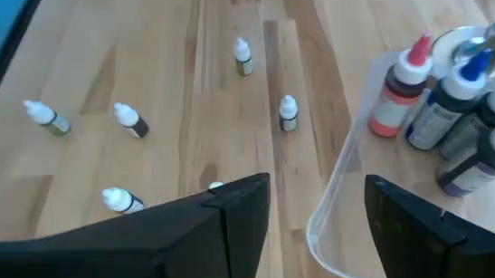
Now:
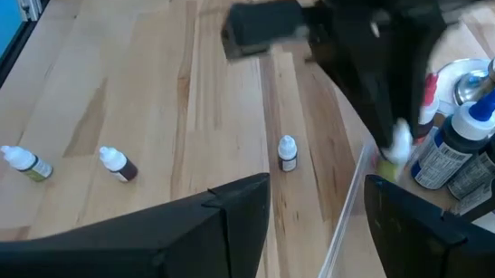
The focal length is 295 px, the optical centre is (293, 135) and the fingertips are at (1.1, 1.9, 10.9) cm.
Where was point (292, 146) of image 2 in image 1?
[293, 105]
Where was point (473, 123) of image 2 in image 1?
[463, 83]
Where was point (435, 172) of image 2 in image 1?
[427, 132]
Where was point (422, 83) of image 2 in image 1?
[414, 45]
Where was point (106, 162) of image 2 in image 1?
[120, 118]
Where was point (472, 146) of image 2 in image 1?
[462, 105]
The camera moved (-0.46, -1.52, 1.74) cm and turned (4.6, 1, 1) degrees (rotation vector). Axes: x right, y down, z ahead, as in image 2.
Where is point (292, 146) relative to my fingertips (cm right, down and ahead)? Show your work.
Same point in image 1: (293, 105)
Lens distortion: small
With the camera's turn undone = (293, 105) rotated by (-4.6, -1, -1) degrees = (288, 129)
Parallax in y = 129 − 146 = -17 px
Pixels from centre = 129 − 135 = -6 px
Depth = (focal length × move down − pixels from centre × move ahead) / parallax = (295 × (-1.52) − (-6) × 1.74) / (-17) = (-448.4 − (-10.44)) / (-17) = -437.96 / (-17) = 25.8 cm
Right of the camera = (x − centre x) × depth / focal length = (292 − 293) × 25.8 / 295 = -0.1 cm
Down from the camera = (y − centre y) × depth / focal length = (146 − 135) × 25.8 / 295 = 1.0 cm
From the fingertips = (right, down, depth) − fingertips = (-0.1, 1.0, 25.8) − (1.1, 1.9, 10.9) = (-1.2, -0.9, 14.9) cm
Between the fingers? no
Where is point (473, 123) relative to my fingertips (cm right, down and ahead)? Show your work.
Same point in image 1: (463, 83)
Lens distortion: small
With the camera's turn undone = (463, 83) rotated by (-4.6, -1, -1) degrees = (454, 105)
Parallax in x = 454 − 473 = -19 px
Pixels from centre = 454 − 293 = 161 px
Depth = (focal length × move right − pixels from centre × move ahead) / parallax = (295 × (-0.46) − 161 × 1.74) / (-19) = (-135.7 − 280.14) / (-19) = -415.84 / (-19) = 21.9 cm
Right of the camera = (x − centre x) × depth / focal length = (473 − 293) × 21.9 / 295 = 13.4 cm
Down from the camera = (y − centre y) × depth / focal length = (123 − 135) × 21.9 / 295 = -0.9 cm
From the fingertips = (right, down, depth) − fingertips = (13.4, -0.9, 21.9) − (1.1, 1.9, 10.9) = (12.3, -2.8, 11.0) cm
Between the fingers? no
